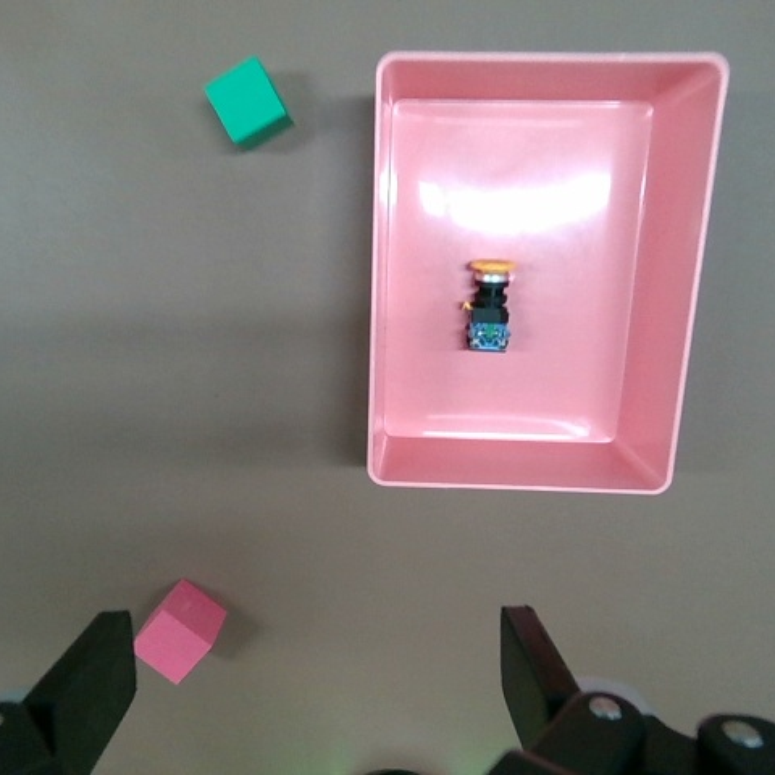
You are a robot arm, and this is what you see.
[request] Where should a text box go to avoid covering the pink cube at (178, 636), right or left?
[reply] Right.
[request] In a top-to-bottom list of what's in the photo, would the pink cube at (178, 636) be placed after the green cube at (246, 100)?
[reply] Yes.
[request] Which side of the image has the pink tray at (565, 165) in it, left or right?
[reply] Right.
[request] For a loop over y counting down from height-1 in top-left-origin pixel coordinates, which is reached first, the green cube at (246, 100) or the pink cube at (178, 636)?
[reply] The pink cube.
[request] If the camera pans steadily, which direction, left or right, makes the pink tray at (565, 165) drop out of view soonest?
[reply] Left.
